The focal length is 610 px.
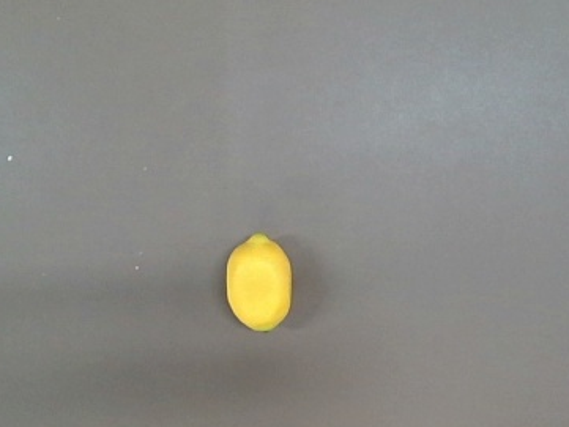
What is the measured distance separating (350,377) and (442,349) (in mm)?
97

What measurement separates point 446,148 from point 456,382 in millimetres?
233

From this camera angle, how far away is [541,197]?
57.3 cm

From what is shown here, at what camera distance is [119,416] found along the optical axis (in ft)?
2.07

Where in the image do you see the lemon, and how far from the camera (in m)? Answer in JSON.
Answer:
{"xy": [259, 281], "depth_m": 0.552}

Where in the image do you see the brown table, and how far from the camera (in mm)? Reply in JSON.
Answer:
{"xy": [541, 104], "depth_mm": 567}

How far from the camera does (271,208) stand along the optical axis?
1.970 feet

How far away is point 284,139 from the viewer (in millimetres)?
595

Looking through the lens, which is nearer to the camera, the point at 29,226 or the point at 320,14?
the point at 320,14

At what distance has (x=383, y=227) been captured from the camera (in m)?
0.59

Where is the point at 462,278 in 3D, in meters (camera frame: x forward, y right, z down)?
(0.585, 0.176, 0.064)

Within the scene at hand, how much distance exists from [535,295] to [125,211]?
0.41 metres

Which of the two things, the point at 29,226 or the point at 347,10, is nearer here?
the point at 347,10

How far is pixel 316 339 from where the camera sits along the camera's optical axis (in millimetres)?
605

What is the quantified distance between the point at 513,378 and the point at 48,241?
1.593 feet

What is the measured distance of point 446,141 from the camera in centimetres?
57.9

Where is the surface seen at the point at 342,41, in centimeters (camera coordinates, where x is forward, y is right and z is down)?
(58.3, 5.5, -15.8)

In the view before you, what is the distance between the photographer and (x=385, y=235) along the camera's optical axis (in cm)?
59.1
